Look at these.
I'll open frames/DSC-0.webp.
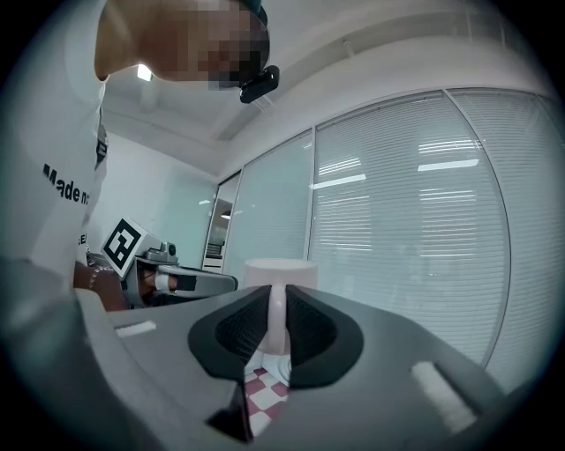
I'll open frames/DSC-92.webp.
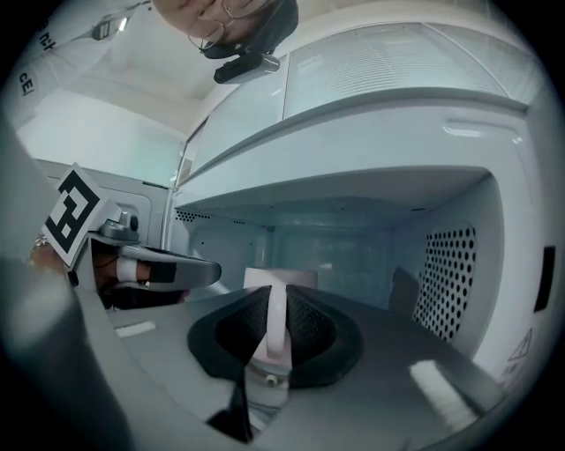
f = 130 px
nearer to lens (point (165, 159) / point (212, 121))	point (212, 121)
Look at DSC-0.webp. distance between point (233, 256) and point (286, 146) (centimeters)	145.2
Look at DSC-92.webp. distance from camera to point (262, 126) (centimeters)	68.9
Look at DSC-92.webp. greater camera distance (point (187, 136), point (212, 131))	point (187, 136)
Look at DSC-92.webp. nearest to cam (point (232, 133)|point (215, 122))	point (232, 133)
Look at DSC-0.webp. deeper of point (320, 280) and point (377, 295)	point (320, 280)
